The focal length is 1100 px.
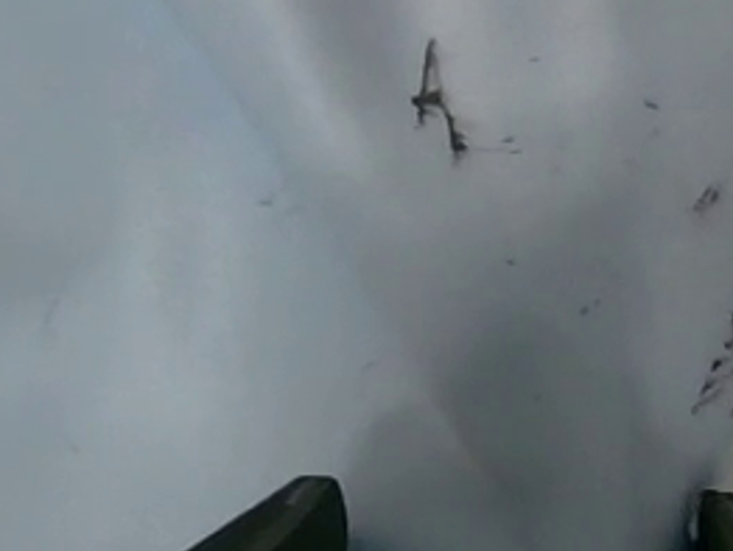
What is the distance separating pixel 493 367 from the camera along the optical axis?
14.3cm

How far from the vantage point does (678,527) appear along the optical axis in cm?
14.3

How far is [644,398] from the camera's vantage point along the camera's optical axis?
14.3 cm

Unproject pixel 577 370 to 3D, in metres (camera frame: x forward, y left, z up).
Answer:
(0.143, -0.028, -0.012)

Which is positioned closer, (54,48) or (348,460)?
(348,460)

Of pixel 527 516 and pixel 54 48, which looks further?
pixel 54 48

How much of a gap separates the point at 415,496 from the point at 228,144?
2.30 inches

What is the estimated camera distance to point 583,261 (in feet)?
0.473

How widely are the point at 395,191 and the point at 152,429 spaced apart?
0.052m

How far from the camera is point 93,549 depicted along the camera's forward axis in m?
0.171

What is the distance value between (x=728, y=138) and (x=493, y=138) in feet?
0.111

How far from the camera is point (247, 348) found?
15.7cm

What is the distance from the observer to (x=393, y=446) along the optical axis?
14.4cm

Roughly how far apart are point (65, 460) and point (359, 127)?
0.234 ft

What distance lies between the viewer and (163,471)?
0.164m

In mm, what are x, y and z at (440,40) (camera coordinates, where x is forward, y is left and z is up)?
(155, -11, 32)

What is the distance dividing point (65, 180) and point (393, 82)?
0.063 meters

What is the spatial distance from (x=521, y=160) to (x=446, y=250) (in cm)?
1.6

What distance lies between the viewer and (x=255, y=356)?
0.156m

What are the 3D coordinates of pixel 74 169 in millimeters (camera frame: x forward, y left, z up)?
(187, 45, 16)

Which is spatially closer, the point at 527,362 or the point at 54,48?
the point at 527,362
